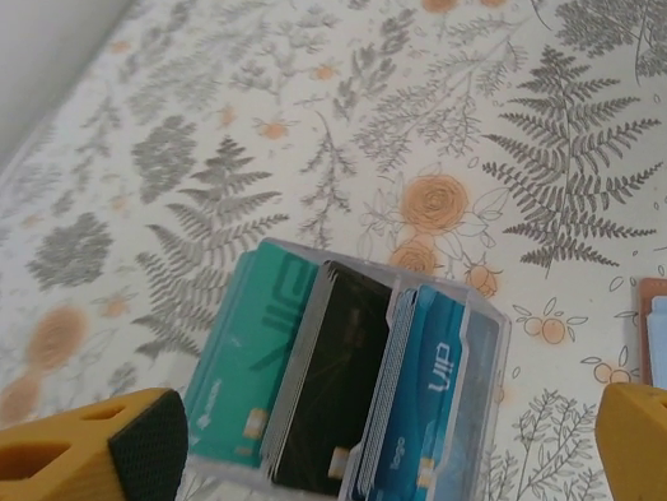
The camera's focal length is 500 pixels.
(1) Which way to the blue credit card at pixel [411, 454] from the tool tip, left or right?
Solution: right
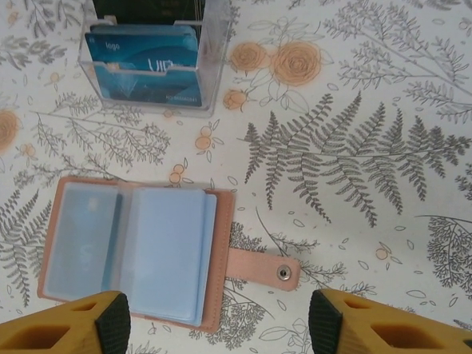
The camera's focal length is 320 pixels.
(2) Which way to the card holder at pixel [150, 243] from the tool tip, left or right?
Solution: left
